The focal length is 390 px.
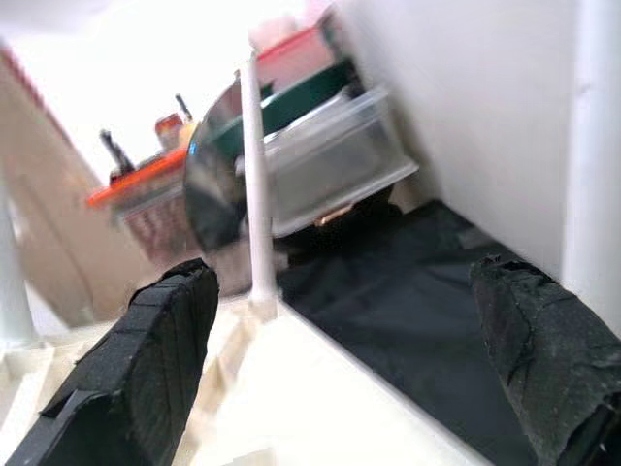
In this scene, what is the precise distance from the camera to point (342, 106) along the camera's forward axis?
641 mm

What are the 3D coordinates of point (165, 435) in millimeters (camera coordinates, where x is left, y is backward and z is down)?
(26, -72, 38)

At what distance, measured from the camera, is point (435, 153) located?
617 mm

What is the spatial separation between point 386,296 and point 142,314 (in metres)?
0.497

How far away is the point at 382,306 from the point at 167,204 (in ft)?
2.481

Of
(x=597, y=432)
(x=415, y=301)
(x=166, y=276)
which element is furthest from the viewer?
(x=415, y=301)

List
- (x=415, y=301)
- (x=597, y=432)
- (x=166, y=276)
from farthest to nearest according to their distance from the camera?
(x=415, y=301) > (x=166, y=276) > (x=597, y=432)

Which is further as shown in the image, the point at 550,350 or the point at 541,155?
the point at 541,155

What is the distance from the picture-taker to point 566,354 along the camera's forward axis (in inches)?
2.55

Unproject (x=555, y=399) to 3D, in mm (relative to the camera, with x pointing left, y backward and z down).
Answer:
(-42, -67, 29)

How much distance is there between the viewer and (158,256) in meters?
1.145

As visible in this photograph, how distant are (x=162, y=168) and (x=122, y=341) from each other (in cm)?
105.3

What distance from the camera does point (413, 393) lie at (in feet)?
1.284

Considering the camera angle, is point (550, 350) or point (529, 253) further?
point (529, 253)

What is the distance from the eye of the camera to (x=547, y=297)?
7.6 centimetres

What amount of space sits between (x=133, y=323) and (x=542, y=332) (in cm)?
7.4

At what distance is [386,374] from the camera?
430 mm

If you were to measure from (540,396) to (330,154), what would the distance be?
1.990 feet

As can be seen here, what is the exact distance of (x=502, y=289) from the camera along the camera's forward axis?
8.5cm

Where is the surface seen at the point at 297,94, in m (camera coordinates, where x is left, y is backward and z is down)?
(0.020, -0.669, -0.229)

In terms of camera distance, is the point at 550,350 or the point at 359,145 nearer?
the point at 550,350

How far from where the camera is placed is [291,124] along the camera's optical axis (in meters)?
0.669
